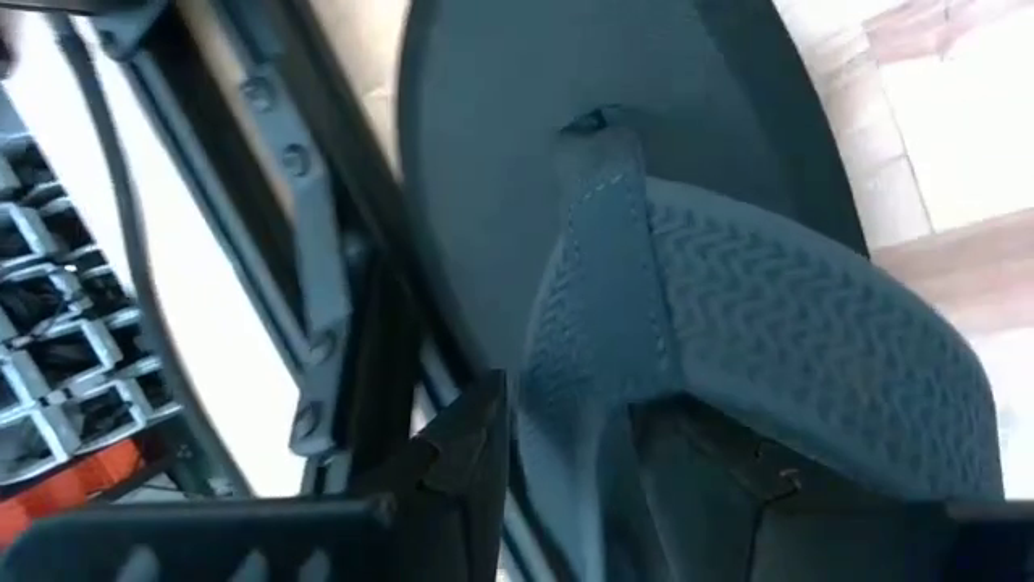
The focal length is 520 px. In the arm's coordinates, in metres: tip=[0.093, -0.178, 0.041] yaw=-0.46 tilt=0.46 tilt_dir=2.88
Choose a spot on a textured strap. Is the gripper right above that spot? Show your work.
Textured strap: pixel (760, 324)
Spot straight below the gripper: (569, 387)
Offset right in the image ≈ 0.033 m
Offset up in the image ≈ 0.023 m
Image right, in the arm's axes = (cos(yaw), sin(yaw)) = (cos(-0.46), sin(-0.46)) = (0.896, -0.444)
Image up, in the arm's axes = (-sin(yaw), cos(yaw)) = (0.444, 0.896)
Move = offset right × image right + offset up × image up = 0.033 × (0.896, -0.444) + 0.023 × (0.444, 0.896) = (0.040, 0.006) m
Target = tip + move = (0.093, -0.178) + (0.040, 0.006) = (0.133, -0.172) m
Length of the move = √(0.040² + 0.006²) = 0.040 m
Lined up (within 0.02 m)? 0.040 ≥ 0.02, so no
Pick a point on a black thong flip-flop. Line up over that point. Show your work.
Black thong flip-flop: pixel (648, 193)
Spot straight below the gripper: (569, 387)
Offset right in the image ≈ 0.012 m
Offset up in the image ≈ 0.042 m
Image right, in the arm's axes = (cos(yaw), sin(yaw)) = (cos(-0.46), sin(-0.46)) = (0.896, -0.444)
Image up, in the arm's axes = (-sin(yaw), cos(yaw)) = (0.444, 0.896)
Move = offset right × image right + offset up × image up = 0.012 × (0.896, -0.444) + 0.042 × (0.444, 0.896) = (0.029, 0.032) m
Target = tip + move = (0.093, -0.178) + (0.029, 0.032) = (0.122, -0.146) m
Length of the move = √(0.029² + 0.032²) = 0.043 m
Lined up already (within 0.02 m)? 0.043 ≥ 0.02, so no
